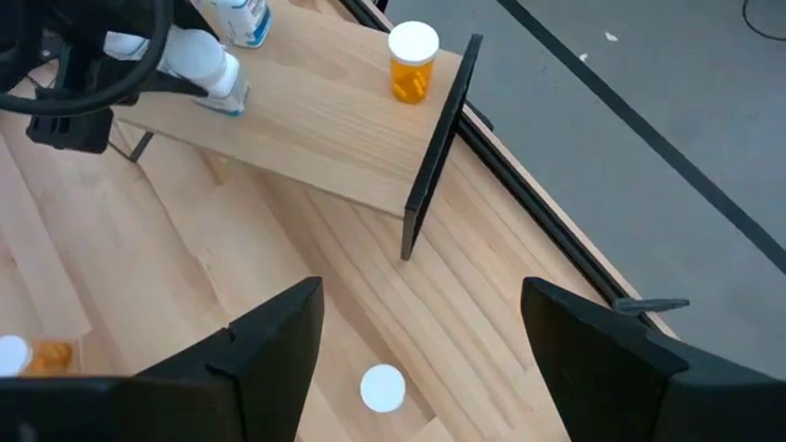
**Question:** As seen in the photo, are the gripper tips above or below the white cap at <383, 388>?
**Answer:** above

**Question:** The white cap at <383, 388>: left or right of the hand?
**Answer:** left

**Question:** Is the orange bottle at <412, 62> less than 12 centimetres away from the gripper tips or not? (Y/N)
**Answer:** N

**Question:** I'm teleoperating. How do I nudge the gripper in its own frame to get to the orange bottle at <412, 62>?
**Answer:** 0.8 centimetres right, 6.5 centimetres up, 27.7 centimetres forward

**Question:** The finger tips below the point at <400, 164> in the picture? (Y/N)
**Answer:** Y

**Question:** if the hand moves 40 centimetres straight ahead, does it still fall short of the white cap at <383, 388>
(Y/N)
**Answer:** N

